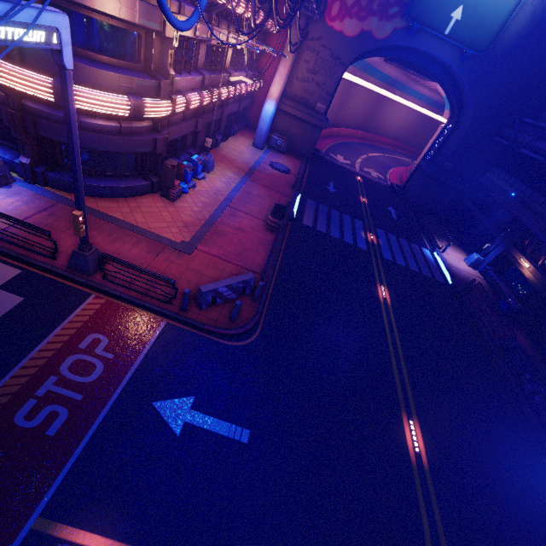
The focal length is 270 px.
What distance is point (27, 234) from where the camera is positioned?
1023 centimetres

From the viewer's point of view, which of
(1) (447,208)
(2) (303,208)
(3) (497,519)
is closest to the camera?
(3) (497,519)

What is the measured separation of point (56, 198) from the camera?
1212 centimetres

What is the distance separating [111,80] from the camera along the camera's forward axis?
34.2ft

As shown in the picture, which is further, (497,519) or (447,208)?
(447,208)

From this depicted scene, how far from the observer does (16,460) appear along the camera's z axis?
6.02 metres

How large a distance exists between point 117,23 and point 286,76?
60.1ft

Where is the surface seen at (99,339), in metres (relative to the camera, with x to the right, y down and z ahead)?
(-5.41, 2.09, 8.51)

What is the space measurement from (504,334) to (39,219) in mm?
25180

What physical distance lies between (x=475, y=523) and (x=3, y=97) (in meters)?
21.9

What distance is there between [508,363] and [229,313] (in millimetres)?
15458

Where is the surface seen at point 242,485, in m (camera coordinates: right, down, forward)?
(-0.78, 5.51, 7.07)

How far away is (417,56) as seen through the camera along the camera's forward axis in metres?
25.6

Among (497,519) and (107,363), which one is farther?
(497,519)

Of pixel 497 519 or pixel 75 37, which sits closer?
pixel 497 519

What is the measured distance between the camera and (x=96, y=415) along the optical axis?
279 inches

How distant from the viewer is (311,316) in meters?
12.5

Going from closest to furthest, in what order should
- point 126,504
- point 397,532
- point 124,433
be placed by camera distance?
point 126,504, point 124,433, point 397,532

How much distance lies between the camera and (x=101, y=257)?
398 inches

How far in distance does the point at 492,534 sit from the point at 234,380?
911cm

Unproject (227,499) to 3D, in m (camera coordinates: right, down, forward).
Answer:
(-1.13, 5.61, 6.76)

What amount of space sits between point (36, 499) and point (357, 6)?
3379 centimetres

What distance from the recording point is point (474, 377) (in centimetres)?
1333
